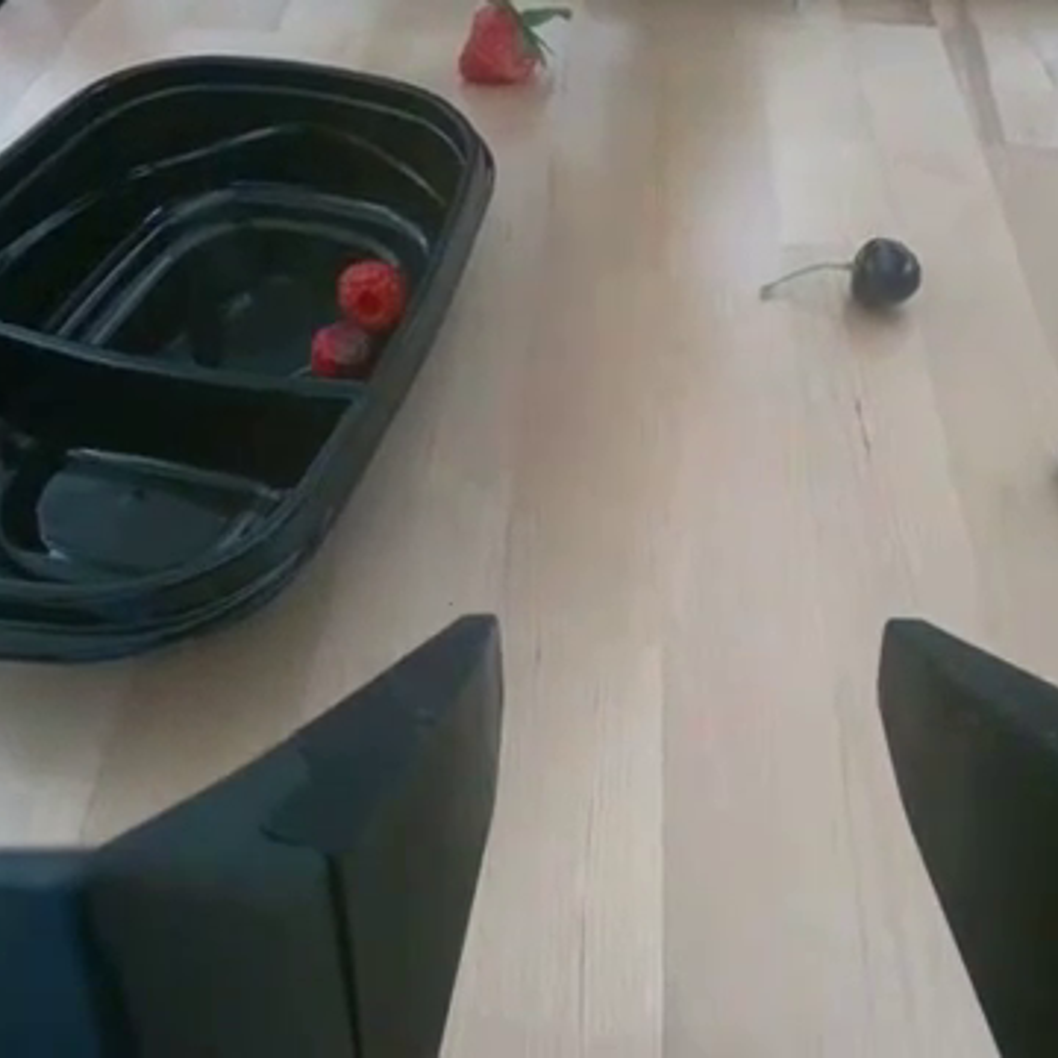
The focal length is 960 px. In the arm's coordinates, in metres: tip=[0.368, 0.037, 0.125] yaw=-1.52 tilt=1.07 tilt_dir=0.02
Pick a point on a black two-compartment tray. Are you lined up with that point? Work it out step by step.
Black two-compartment tray: pixel (54, 451)
Where the gripper would land if lowered straight down: (617, 1011)
Error right in the image ≈ -0.169 m
Error up in the image ≈ 0.148 m
Image right, in the arm's axes = (cos(yaw), sin(yaw)) = (cos(-1.52), sin(-1.52)) = (0.051, -0.999)
Image up, in the arm's axes = (-sin(yaw), cos(yaw)) = (0.999, 0.051)
Move = error right × image right + error up × image up = -0.169 × (0.051, -0.999) + 0.148 × (0.999, 0.051) = (0.139, 0.176) m
Target = tip + move = (0.368, 0.037) + (0.139, 0.176) = (0.507, 0.213) m
Distance to move = √(0.139² + 0.176²) = 0.224 m
Lined up (within 0.02 m)? 0.224 ≥ 0.02, so no
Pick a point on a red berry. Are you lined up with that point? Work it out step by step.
Red berry: pixel (368, 280)
Where the gripper would land if lowered straight down: (617, 1011)
Error right in the image ≈ -0.083 m
Error up in the image ≈ 0.218 m
Image right, in the arm's axes = (cos(yaw), sin(yaw)) = (cos(-1.52), sin(-1.52)) = (0.051, -0.999)
Image up, in the arm's axes = (-sin(yaw), cos(yaw)) = (0.999, 0.051)
Move = error right × image right + error up × image up = -0.083 × (0.051, -0.999) + 0.218 × (0.999, 0.051) = (0.214, 0.094) m
Target = tip + move = (0.368, 0.037) + (0.214, 0.094) = (0.582, 0.131) m
Distance to move = √(0.214² + 0.094²) = 0.234 m
Lined up (within 0.02 m)? 0.234 ≥ 0.02, so no
